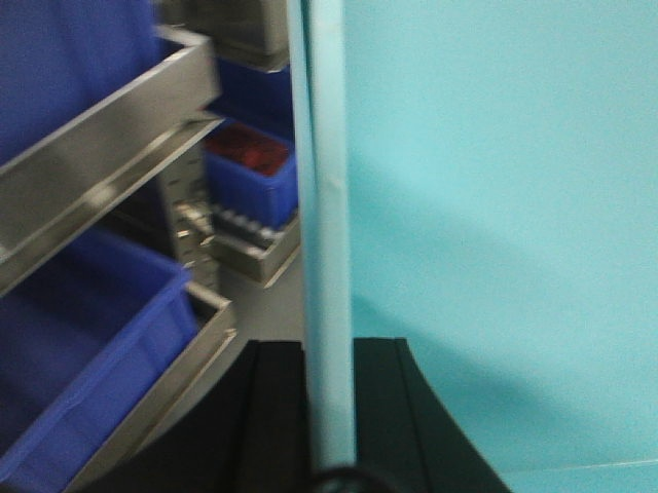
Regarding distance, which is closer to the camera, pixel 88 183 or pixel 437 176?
pixel 437 176

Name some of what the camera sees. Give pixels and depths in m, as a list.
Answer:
- pale blue-green plastic bin (494, 205): 0.185 m

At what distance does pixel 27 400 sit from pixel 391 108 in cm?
85.5

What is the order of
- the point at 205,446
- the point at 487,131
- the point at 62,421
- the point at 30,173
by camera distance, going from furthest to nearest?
the point at 62,421 > the point at 30,173 > the point at 487,131 > the point at 205,446

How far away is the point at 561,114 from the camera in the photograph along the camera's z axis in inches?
6.76

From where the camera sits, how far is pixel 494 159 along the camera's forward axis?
0.179 metres

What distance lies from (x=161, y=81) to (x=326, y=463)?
508 mm

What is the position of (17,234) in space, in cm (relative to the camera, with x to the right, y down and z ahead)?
(-25.8, 0.9, 44.2)

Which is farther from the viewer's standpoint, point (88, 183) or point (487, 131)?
point (88, 183)

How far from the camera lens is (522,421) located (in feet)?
0.711

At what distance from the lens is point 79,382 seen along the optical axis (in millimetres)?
666

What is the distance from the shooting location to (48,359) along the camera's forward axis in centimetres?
85.3

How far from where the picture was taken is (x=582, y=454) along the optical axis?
0.732ft

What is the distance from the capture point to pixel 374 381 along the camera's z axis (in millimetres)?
92

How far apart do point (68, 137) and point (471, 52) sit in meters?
0.393

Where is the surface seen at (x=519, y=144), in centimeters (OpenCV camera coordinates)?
(7.0, -2.8, 17.7)

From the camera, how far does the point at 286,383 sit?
0.306ft

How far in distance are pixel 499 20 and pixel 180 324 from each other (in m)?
0.777
